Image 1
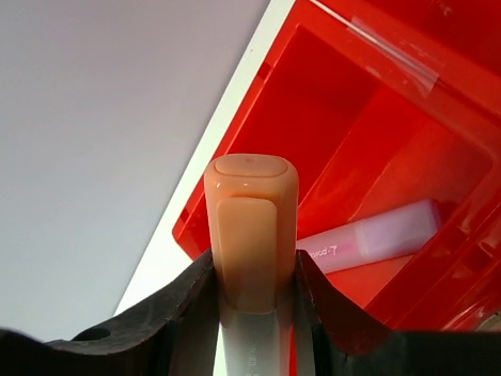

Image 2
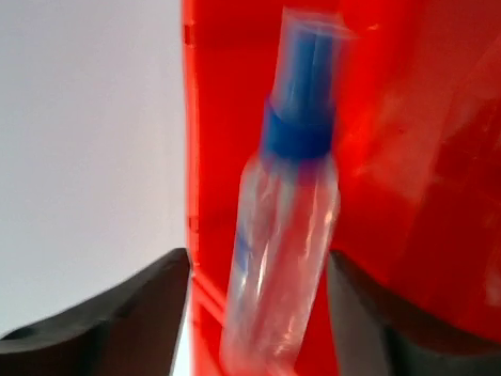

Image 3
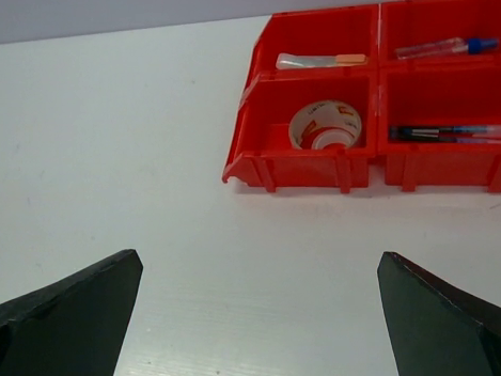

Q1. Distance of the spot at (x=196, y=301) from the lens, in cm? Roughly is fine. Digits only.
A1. 46

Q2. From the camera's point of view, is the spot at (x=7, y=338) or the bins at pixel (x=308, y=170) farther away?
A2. bins at pixel (x=308, y=170)

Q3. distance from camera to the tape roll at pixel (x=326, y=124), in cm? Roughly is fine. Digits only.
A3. 52

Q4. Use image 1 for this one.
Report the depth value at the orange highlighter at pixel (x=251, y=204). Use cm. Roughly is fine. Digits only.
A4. 10

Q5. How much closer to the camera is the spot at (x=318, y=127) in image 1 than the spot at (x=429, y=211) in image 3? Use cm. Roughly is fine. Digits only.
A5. 22

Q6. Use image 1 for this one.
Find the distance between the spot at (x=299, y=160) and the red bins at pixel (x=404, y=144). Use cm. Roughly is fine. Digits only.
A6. 6

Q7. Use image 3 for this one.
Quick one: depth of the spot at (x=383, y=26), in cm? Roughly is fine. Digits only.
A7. 51

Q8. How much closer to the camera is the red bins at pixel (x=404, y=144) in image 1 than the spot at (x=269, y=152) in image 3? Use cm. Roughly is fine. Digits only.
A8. 22

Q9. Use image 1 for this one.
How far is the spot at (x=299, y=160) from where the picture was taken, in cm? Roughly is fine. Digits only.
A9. 24

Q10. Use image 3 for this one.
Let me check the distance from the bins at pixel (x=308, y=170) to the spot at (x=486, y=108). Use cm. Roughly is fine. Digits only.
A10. 22

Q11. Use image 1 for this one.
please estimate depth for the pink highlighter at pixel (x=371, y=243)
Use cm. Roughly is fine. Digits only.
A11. 21

